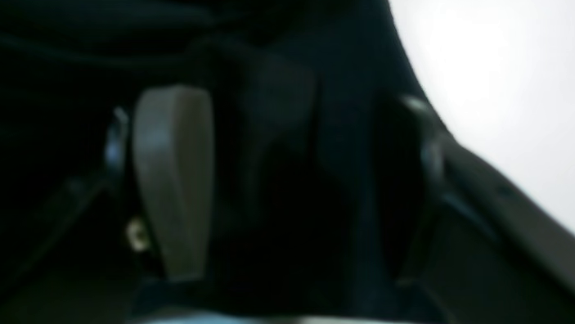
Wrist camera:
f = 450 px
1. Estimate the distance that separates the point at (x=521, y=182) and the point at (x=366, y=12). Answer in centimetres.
7.4
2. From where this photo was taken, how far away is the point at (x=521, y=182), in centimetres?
14.1
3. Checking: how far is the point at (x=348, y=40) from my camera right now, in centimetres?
11.7
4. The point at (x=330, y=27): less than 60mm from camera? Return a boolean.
false
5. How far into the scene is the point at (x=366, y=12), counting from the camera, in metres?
0.117
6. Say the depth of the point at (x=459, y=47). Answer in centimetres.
13.5
